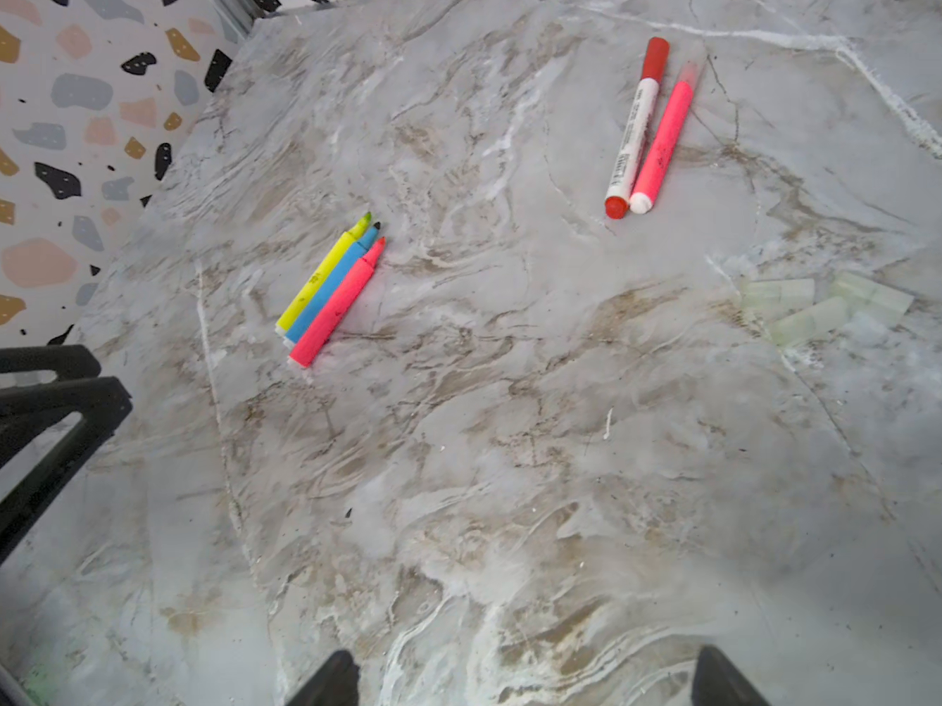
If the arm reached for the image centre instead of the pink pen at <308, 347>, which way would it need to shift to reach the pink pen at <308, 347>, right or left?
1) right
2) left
2)
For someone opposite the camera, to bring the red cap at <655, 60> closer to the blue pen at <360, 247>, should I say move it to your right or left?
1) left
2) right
2)
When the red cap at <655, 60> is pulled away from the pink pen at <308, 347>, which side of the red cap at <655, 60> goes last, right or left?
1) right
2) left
2)
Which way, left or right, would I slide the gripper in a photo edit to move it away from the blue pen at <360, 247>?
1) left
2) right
2)
